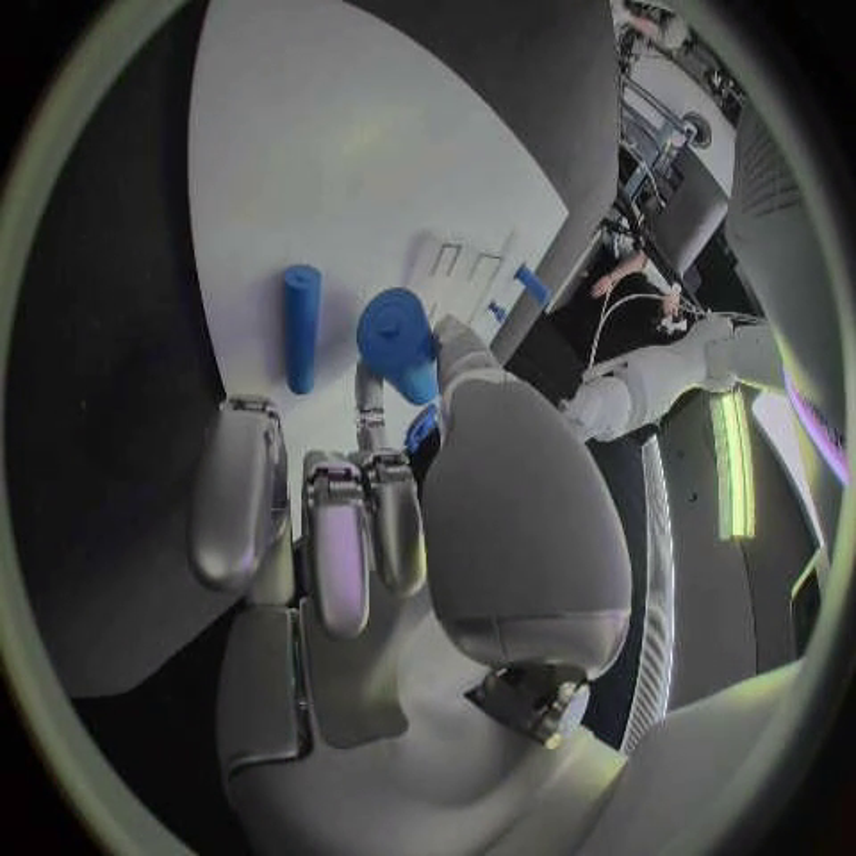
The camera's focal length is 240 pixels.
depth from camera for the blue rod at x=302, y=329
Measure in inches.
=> 3.3 inches.
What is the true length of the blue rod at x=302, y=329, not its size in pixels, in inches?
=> 1.9 inches.
